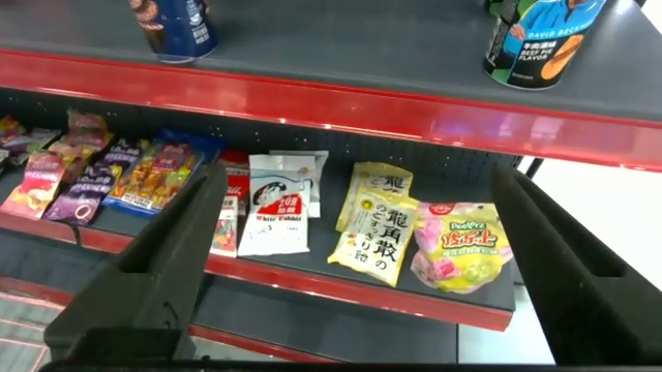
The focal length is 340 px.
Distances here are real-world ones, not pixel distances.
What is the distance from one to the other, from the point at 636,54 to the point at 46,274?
4.797ft

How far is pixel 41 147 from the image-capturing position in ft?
2.840

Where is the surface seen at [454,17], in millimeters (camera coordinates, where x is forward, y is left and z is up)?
(374, -136, 187)

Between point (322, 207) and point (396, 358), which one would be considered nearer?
point (322, 207)

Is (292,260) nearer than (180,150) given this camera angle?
Yes

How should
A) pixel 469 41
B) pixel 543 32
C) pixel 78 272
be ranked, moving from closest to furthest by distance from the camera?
pixel 543 32 → pixel 469 41 → pixel 78 272

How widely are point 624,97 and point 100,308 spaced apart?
353 millimetres

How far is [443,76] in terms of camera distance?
290 mm

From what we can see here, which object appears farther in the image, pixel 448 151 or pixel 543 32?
pixel 448 151

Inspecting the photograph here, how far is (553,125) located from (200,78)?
302mm

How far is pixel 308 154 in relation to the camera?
2.575ft

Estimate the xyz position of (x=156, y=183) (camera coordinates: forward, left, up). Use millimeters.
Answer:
(737, 378, 7)

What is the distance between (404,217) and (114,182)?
65.2 centimetres

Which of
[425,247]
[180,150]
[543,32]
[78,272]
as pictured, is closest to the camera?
[543,32]

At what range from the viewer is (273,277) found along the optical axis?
0.649 metres

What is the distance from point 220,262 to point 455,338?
66.9 centimetres

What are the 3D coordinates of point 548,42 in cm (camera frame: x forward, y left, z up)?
(24.4, -15.6, 10.4)

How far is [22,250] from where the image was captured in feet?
3.688

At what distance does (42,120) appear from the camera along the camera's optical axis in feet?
3.126

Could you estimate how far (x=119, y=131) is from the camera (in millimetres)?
909

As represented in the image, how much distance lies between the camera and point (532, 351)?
1.107 meters

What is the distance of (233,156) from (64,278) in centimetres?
74.7

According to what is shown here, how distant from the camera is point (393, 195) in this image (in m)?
0.707
